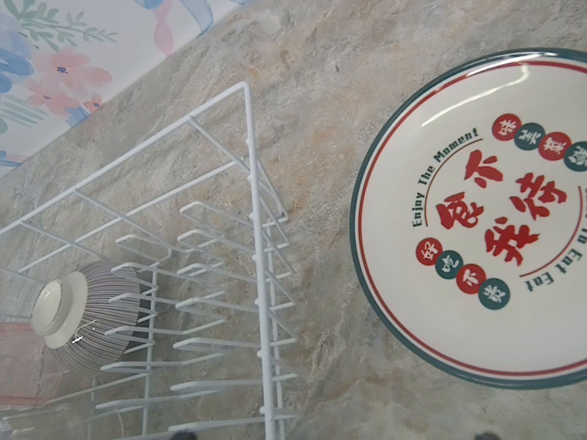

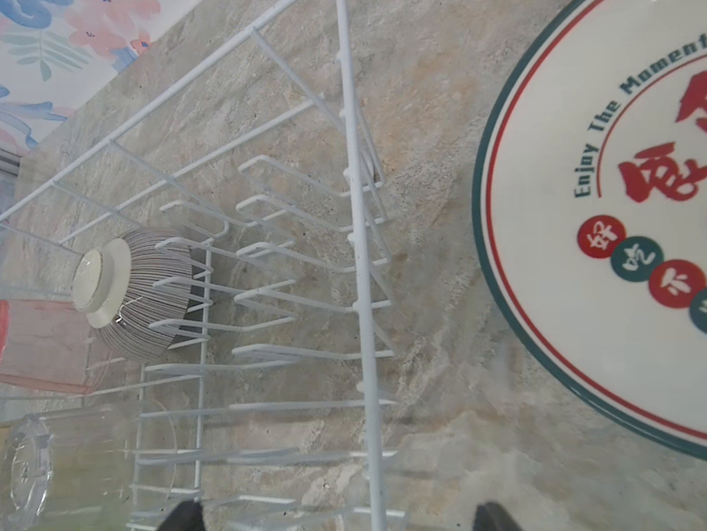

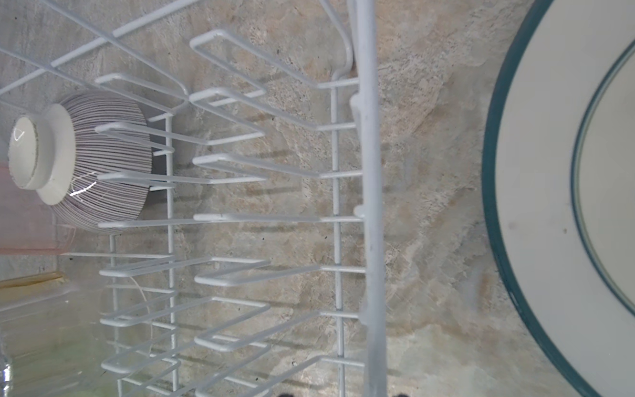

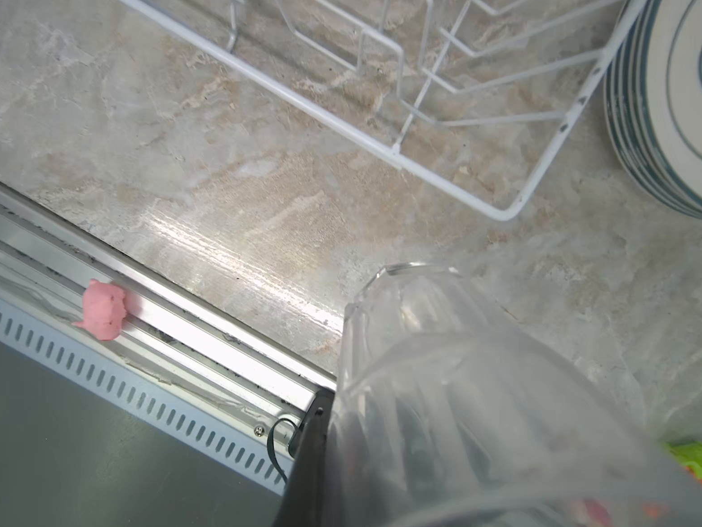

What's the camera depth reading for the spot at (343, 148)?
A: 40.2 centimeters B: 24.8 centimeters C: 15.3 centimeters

B: 24.8 centimeters

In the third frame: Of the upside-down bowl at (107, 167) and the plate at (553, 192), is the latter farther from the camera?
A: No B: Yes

A: No

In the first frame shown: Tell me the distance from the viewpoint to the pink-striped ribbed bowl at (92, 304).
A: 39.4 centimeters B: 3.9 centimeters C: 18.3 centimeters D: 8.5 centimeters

A: 39.4 centimeters

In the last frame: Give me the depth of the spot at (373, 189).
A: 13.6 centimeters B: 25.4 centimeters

B: 25.4 centimeters

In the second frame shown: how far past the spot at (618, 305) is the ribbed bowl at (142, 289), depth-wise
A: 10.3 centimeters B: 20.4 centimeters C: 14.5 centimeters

C: 14.5 centimeters

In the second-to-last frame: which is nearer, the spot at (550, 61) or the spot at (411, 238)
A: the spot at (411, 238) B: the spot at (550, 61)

B: the spot at (550, 61)

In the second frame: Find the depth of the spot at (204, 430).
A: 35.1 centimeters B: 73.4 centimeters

A: 35.1 centimeters

